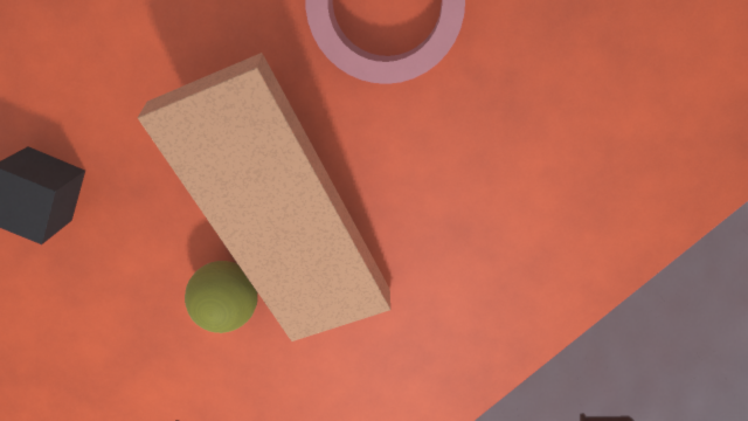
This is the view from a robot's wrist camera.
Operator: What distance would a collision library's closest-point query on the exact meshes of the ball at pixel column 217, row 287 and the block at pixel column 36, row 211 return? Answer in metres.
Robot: roughly 0.109 m
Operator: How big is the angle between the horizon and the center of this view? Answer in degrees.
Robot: roughly 67°
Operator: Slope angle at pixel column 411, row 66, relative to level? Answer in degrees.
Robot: roughly 0°
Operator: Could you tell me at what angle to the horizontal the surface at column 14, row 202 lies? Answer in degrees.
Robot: roughly 0°
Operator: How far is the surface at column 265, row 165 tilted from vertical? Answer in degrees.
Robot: roughly 77°
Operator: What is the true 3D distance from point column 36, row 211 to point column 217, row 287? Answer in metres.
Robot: roughly 0.143 m
